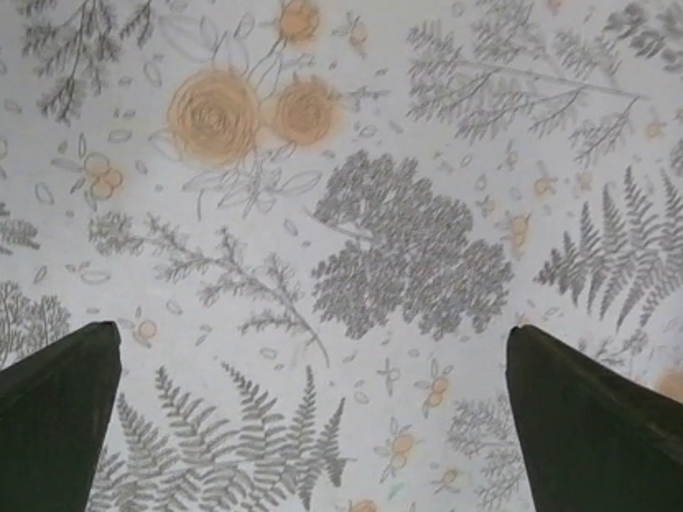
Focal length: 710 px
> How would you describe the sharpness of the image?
The image is somewhat soft and grainy, although the larger shapes remain discernible.
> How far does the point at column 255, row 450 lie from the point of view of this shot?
336mm
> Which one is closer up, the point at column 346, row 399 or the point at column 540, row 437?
The point at column 540, row 437
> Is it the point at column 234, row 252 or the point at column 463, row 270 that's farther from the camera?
The point at column 463, row 270
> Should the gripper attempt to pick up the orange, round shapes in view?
No, they are part of the printed pattern and cannot be grasped as separate objects.
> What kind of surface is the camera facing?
A pale surface with a botanical print
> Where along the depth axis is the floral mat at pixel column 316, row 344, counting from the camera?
339mm
